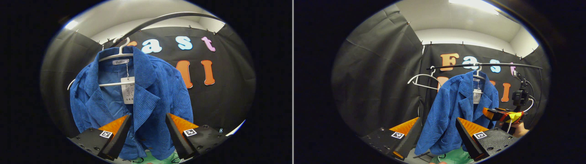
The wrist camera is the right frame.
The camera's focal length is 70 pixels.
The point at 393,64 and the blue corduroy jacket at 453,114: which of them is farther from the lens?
It would be the point at 393,64.
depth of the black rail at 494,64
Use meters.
It's about 0.307 meters away.
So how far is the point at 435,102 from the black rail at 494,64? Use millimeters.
Straight line: 384 millimeters.
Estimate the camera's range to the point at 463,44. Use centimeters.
101.3 centimeters or so.
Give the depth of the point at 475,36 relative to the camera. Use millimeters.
1521 millimeters, roughly.
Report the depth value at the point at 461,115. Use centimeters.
I'd say 29.2 centimeters.
